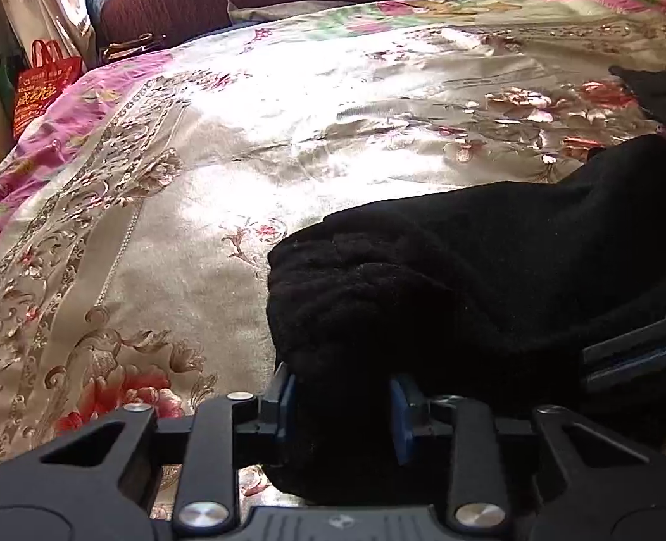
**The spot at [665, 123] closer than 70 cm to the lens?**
Yes

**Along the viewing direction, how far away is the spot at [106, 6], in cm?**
179.9 cm

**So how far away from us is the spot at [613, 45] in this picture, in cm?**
70.2 cm

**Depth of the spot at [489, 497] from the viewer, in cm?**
6.4 cm

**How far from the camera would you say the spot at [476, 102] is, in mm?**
515 mm

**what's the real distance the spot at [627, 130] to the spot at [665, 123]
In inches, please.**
2.5 in

